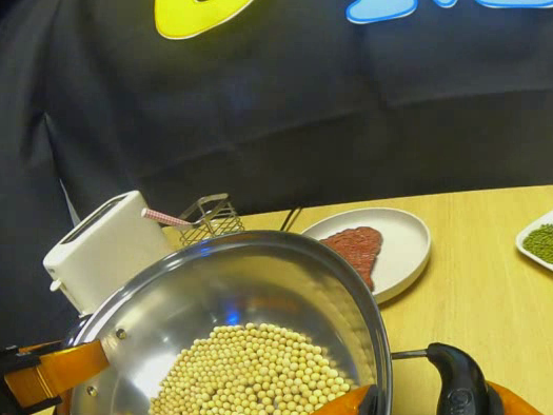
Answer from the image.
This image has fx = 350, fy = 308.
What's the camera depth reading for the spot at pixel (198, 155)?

745 millimetres

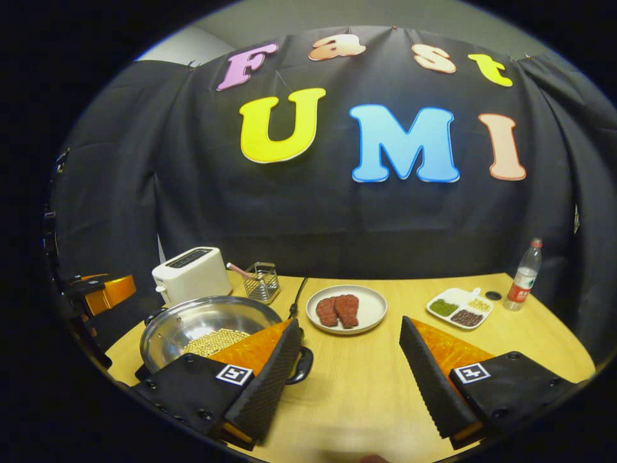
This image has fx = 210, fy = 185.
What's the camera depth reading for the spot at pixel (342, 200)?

657 millimetres

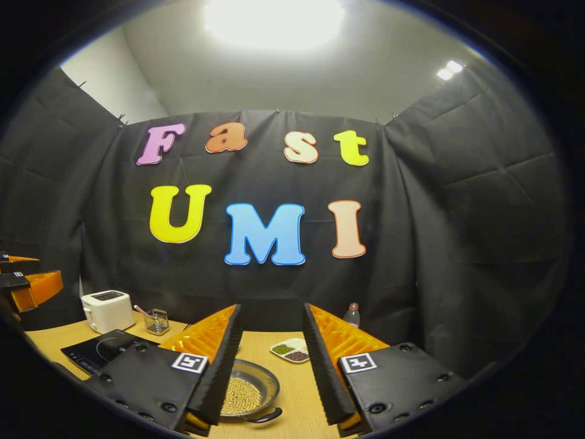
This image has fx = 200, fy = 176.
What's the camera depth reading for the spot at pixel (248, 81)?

1604 millimetres

